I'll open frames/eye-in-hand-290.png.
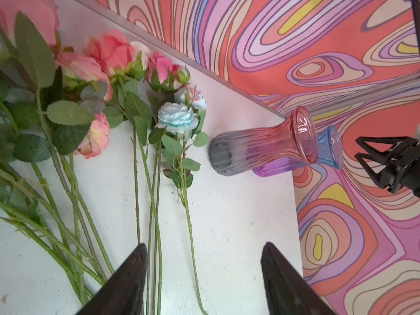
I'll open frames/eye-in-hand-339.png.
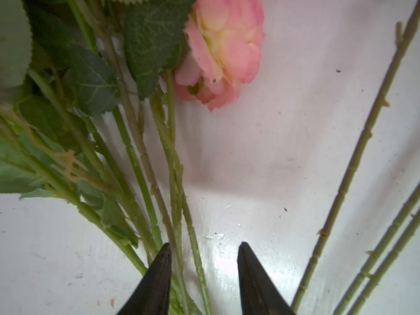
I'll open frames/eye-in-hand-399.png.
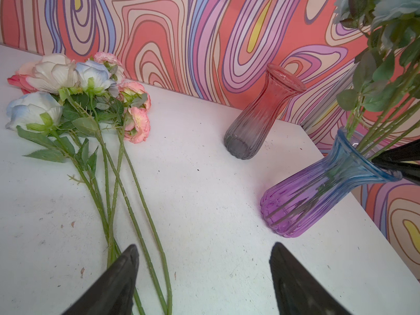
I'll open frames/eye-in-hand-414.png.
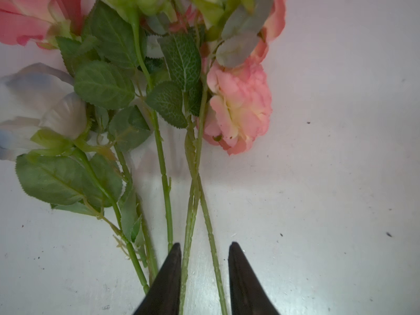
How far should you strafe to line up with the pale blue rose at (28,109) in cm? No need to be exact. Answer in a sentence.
The arm's lateral step to align the jaws with the pale blue rose at (28,109) is 12 cm to the left.
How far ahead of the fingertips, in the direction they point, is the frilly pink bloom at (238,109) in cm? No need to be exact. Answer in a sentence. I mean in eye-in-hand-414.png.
Projected onto the approach axis, the distance from the fingertips to the frilly pink bloom at (238,109) comes to 5 cm.
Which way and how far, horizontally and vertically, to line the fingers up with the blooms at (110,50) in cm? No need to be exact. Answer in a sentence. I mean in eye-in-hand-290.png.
For a straight-on approach to the blooms at (110,50), shift the end effector 13 cm to the left and 10 cm up.
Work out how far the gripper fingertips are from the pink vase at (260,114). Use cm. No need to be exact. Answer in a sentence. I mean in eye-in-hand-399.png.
The Euclidean distance from the gripper fingertips to the pink vase at (260,114) is 38 cm.
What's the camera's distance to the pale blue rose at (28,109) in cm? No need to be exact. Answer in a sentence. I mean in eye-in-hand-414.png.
In camera coordinates, the pale blue rose at (28,109) has a depth of 12 cm.
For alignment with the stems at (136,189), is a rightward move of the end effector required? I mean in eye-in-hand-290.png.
No
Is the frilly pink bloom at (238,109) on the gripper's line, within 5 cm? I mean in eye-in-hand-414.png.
No
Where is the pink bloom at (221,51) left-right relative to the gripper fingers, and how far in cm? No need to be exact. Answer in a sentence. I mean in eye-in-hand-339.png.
The lateral move that lines the hand up with the pink bloom at (221,51) is 1 cm to the right.
